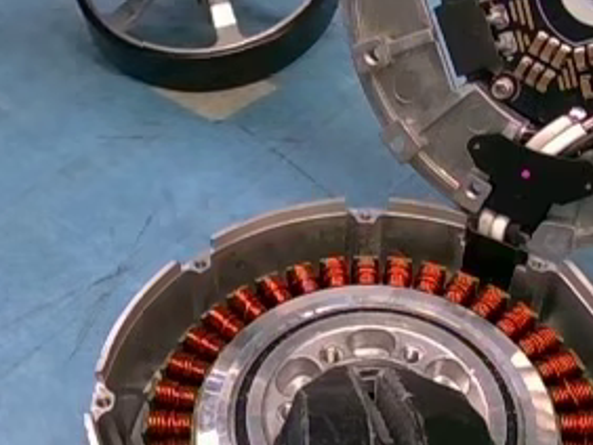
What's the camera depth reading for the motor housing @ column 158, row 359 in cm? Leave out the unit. 15.1
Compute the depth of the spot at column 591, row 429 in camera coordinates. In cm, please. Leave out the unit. 13.7
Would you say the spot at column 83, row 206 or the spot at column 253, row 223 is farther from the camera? spot at column 83, row 206
